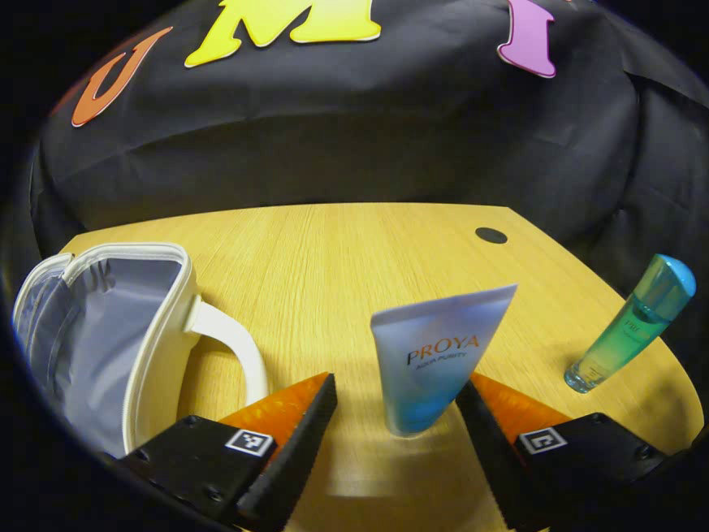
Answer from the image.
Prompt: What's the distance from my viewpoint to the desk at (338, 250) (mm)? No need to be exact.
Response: Around 309 millimeters

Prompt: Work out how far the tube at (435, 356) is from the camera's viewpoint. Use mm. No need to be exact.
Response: Around 78 millimeters

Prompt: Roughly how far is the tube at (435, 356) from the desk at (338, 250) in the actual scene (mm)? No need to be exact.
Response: Around 242 millimeters

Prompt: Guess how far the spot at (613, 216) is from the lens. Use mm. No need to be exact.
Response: Around 373 millimeters

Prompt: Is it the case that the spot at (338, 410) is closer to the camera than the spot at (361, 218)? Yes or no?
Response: Yes

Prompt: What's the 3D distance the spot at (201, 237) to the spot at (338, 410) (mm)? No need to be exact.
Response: Around 338 millimeters

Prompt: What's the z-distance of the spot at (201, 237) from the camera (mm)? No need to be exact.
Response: Around 346 millimeters

